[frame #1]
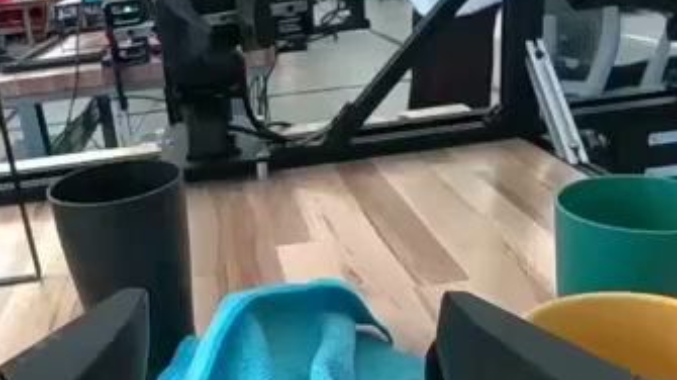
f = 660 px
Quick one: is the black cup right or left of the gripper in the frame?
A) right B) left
B
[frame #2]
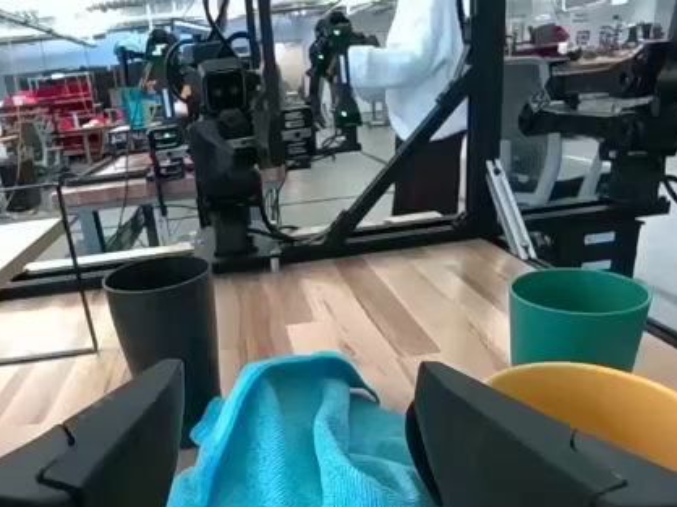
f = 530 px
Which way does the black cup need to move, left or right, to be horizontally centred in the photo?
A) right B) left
A
